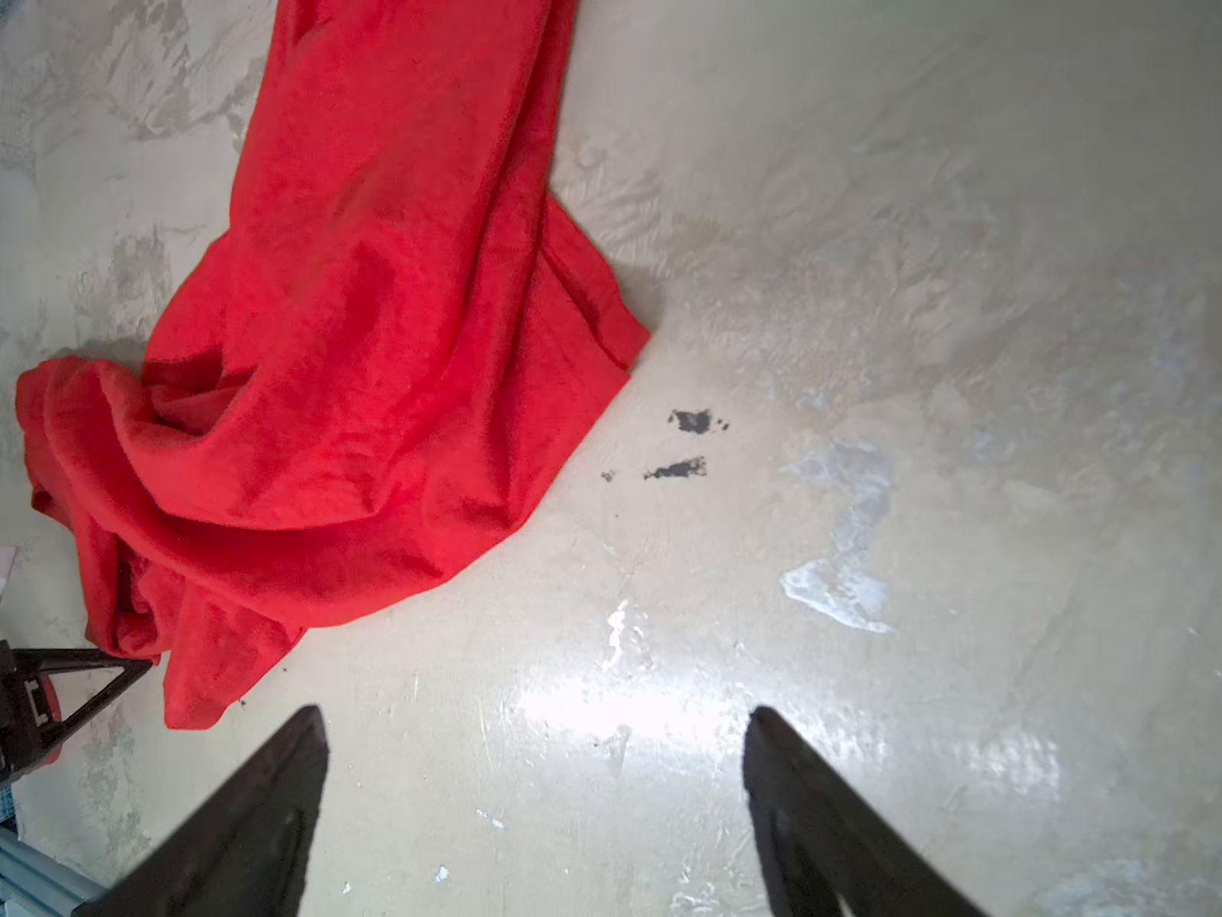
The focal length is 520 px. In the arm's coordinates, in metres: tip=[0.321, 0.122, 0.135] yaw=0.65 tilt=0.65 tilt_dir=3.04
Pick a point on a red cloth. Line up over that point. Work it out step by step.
Red cloth: pixel (399, 338)
Going straight down, the gripper lands at: (681, 581)
Gap right in the picture ≈ -0.116 m
Gap up in the picture ≈ 0.093 m
Picture right, in the arm's axes = (cos(yaw), sin(yaw)) = (cos(0.65), sin(0.65)) = (0.796, 0.605)
Picture up, in the arm's axes = (-sin(yaw), cos(yaw)) = (-0.605, 0.796)
Move = gap right × picture right + gap up × picture up = -0.116 × (0.796, 0.605) + 0.093 × (-0.605, 0.796) = (-0.149, 0.004) m
Target = tip + move = (0.321, 0.122) + (-0.149, 0.004) = (0.172, 0.126) m
Length of the move = √((-0.149)² + 0.004²) = 0.149 m
Lined up before moving (within 0.02 m)? 0.149 ≥ 0.02, so no
